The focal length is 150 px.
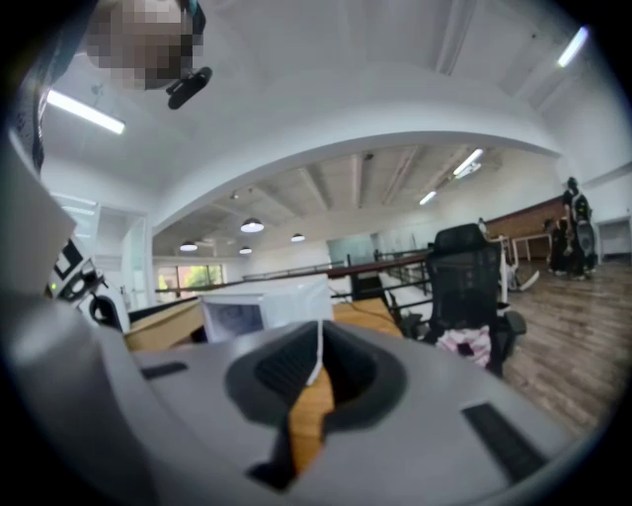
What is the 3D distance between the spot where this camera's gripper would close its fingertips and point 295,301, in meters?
0.222

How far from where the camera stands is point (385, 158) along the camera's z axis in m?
3.542

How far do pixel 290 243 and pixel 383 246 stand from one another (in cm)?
355.7

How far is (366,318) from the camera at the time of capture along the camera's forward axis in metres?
0.673

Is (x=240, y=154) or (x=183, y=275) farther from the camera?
(x=183, y=275)

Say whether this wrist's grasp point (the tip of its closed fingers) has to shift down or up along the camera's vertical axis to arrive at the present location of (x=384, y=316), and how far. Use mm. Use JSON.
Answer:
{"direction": "down", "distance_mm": 265}

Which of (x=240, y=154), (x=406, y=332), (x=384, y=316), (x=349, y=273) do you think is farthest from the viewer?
(x=240, y=154)

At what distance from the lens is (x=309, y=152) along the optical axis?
1.372 metres

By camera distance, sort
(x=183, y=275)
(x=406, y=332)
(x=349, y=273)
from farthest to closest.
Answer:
(x=183, y=275) > (x=349, y=273) > (x=406, y=332)

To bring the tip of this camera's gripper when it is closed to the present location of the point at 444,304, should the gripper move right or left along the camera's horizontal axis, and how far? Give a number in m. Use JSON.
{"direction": "right", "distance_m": 0.871}

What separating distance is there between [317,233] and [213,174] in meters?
4.411

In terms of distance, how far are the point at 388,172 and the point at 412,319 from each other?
4.700 metres

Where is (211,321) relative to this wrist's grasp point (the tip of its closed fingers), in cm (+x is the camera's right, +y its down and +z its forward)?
(-39.7, 22.0, 34.9)

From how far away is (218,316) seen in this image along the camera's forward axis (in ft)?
1.572

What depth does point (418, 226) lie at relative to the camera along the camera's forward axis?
16.039ft

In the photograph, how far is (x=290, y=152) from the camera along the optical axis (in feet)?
4.497

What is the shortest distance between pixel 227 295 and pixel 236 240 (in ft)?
20.260

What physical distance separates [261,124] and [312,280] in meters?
2.105

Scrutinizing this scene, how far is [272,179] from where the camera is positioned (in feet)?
13.063

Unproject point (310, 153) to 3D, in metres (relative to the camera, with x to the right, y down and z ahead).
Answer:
(-0.092, -0.989, 1.387)

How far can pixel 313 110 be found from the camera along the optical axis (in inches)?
53.55

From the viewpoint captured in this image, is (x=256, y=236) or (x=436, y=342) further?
(x=256, y=236)

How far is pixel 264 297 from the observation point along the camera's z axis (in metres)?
0.328

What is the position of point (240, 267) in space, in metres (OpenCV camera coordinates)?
(-3.104, 0.715, 5.428)

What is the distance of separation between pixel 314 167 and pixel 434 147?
3.260 metres

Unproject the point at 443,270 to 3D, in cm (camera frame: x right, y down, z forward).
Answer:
(85.1, 14.5, 84.0)
